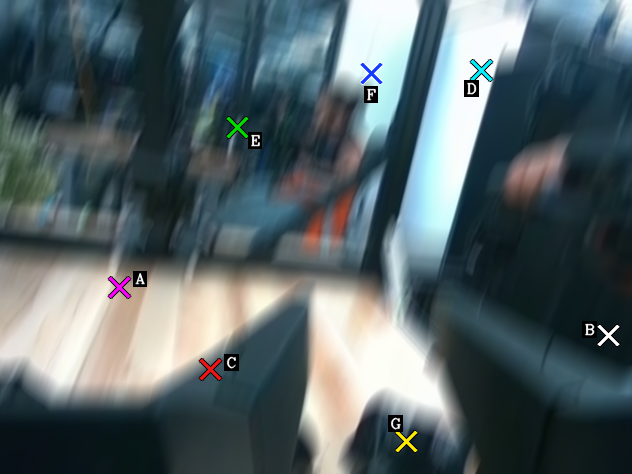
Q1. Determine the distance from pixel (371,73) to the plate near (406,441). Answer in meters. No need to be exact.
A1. 4.0m

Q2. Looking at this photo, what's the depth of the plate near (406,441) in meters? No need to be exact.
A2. 0.4m

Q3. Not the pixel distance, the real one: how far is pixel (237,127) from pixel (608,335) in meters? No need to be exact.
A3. 2.2m

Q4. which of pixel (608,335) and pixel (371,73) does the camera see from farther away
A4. Pixel (371,73)

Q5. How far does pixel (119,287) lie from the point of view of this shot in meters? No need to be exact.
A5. 0.6m

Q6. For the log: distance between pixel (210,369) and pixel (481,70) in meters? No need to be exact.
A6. 4.0m

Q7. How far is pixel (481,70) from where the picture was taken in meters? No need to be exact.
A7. 3.5m

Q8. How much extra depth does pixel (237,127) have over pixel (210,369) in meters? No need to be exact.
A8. 2.4m

